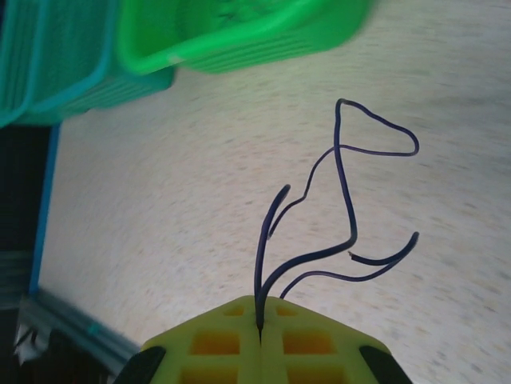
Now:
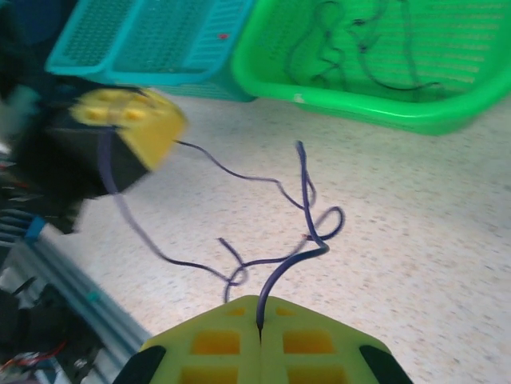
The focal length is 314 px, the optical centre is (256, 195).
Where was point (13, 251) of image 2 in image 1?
[21, 310]
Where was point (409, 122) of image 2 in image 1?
[273, 34]
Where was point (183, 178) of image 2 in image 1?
[134, 186]
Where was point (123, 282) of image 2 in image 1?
[110, 305]
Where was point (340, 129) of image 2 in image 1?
[253, 79]
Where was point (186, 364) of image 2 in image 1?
on the gripper
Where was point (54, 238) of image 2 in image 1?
[50, 285]
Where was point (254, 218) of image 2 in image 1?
[200, 199]
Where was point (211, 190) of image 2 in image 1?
[159, 187]
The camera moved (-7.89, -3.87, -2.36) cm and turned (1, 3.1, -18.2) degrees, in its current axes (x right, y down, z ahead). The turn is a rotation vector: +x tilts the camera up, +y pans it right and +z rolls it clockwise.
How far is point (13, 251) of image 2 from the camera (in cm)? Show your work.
Same point in image 1: (21, 310)
Lens distortion: small
Corrected for the turn = (21, 310) rotated by (-1, -3.1, 18.2) degrees = (-34, 235)
Shift in x = -34 − 13 = -47 px
Pixels from centre = -34 − 256 = -290 px
Depth = (focal length × move right − pixels from centre × move ahead) ÷ shift = (314 × (-7.89) − (-290) × (-2.36)) ÷ (-47) = (-2477.46 − 684.4) ÷ (-47) = -3161.86 ÷ (-47) = 67.3 cm
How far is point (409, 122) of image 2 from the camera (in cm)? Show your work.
Same point in image 1: (273, 34)
Lens distortion: small
Corrected for the turn = (273, 34) rotated by (-1, -3.1, 18.2) degrees = (304, 52)
Shift in x = 304 − 409 = -105 px
Pixels from centre = 304 − 256 = 48 px
Depth = (focal length × move right − pixels from centre × move ahead) ÷ shift = (314 × (-7.89) − 48 × (-2.36)) ÷ (-105) = (-2477.46 − (-113.28)) ÷ (-105) = -2364.18 ÷ (-105) = 22.5 cm
